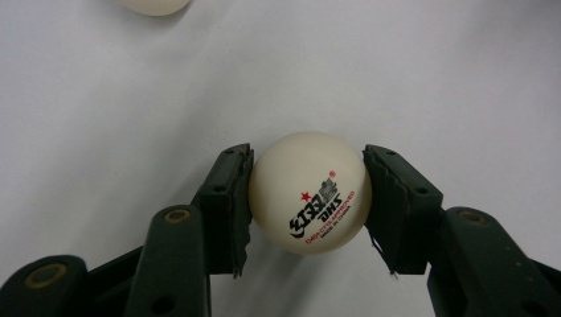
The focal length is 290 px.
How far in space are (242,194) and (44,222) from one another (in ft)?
0.310

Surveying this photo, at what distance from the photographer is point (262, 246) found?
0.402 ft

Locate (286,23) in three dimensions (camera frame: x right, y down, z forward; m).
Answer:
(0.003, -0.064, 0.135)

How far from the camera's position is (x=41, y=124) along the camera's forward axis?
0.398ft

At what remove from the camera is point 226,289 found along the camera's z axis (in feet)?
0.391

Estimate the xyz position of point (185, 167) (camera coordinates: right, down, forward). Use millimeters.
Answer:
(-41, 4, 124)

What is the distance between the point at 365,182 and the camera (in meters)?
0.075

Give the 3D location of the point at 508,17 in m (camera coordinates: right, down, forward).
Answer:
(0.116, -0.072, 0.145)

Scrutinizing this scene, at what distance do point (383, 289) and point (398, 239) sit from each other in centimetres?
6.7

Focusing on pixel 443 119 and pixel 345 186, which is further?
pixel 443 119

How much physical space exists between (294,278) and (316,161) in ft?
0.238

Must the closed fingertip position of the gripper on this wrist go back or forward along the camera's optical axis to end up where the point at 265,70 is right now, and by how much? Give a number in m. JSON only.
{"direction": "forward", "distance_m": 0.018}

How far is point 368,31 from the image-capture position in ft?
0.453

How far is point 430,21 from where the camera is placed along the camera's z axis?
0.464 feet

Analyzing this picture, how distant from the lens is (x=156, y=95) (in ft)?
0.415

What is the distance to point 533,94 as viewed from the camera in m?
0.141

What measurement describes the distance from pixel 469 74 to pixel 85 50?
0.179 m

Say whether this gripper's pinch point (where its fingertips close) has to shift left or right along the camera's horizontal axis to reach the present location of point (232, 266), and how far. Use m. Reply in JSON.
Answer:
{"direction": "left", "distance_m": 0.022}

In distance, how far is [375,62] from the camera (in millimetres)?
136

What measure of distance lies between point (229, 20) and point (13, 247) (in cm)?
13.2

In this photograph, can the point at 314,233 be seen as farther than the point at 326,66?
No

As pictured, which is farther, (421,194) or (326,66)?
(326,66)

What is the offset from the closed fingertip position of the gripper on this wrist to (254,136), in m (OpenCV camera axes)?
(-0.021, -0.017, 0.014)

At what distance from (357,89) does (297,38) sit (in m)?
0.037

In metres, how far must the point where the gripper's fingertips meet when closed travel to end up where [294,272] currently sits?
0.042
